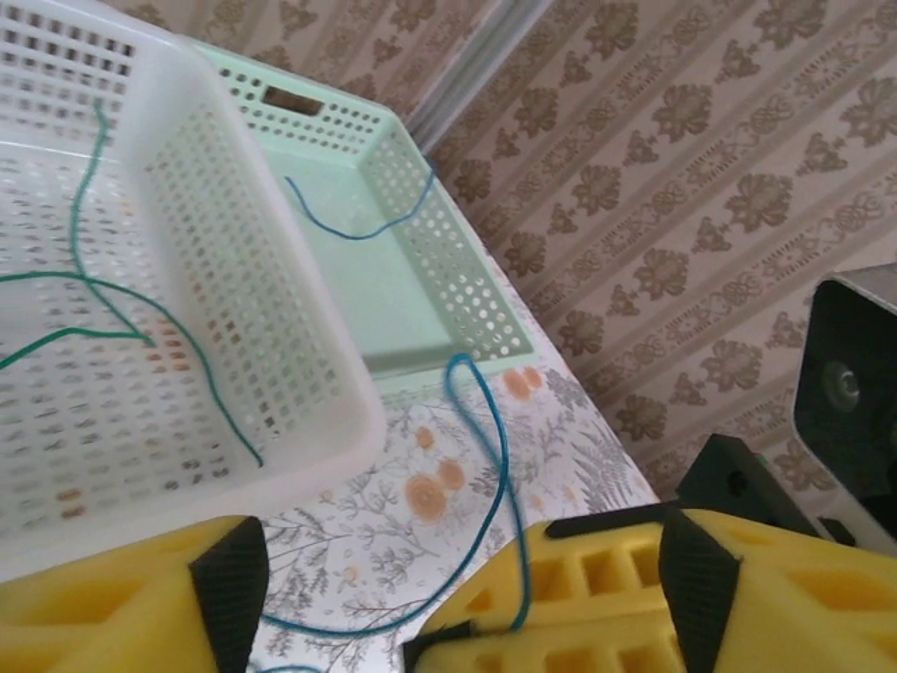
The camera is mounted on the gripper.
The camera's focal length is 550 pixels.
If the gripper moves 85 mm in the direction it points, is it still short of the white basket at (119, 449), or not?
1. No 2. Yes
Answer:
2
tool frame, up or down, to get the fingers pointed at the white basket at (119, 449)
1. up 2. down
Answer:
2
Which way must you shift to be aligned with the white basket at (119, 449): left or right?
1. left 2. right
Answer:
1
